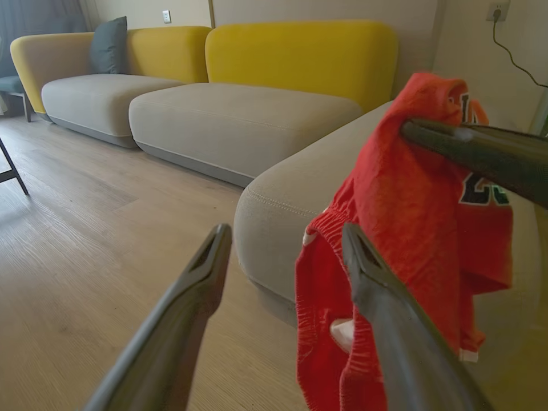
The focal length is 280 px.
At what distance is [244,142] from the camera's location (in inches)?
42.48

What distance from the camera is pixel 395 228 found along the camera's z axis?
128 millimetres

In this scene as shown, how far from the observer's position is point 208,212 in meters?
1.13

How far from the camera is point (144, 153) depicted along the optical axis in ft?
5.53

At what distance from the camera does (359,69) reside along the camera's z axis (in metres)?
1.19

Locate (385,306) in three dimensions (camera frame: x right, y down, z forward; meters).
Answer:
(0.029, 0.027, 0.072)

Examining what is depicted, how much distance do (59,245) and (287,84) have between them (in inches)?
47.23

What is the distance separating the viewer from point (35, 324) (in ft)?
2.45

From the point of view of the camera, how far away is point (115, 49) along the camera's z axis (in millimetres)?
2054

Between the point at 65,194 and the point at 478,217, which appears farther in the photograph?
the point at 65,194

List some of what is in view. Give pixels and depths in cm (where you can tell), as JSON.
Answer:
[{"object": "dark table leg", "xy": [2, 148], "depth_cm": 122.2}, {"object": "wall cord", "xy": [508, 52]}, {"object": "sofa", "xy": [246, 120], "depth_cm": 104.3}]

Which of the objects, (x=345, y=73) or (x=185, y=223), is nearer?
(x=185, y=223)

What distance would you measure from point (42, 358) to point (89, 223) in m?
0.55

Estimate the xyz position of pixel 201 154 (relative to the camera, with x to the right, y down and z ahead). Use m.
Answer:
(-0.325, -0.229, 1.265)

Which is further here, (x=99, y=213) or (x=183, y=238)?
(x=99, y=213)

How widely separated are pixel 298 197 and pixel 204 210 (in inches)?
27.04

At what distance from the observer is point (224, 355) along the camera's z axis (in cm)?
64.6

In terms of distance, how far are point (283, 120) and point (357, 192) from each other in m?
0.87
